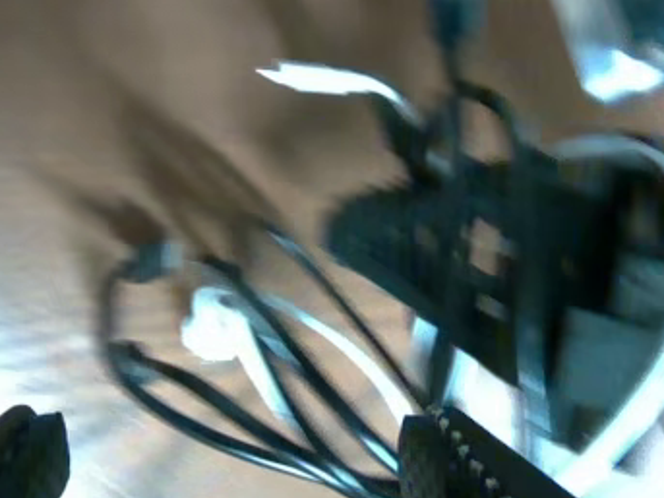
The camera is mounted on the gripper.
Behind point (608, 421), at a greater camera distance, sits point (153, 171), by 77 millimeters.
The Euclidean distance from point (153, 171) to point (376, 165) measures 122 millimeters.
The estimated depth of point (376, 165) from the camera is 324 millimeters.
The distance between the lens and point (560, 86) is 420 millimeters.
Straight-line distance, point (599, 165) to point (560, 86): 254 millimeters.
The depth gap between point (417, 473) and the farther point (599, 165) is 84 millimeters.
Taking depth into account, point (440, 216) and point (608, 421) are 70 millimeters apart.
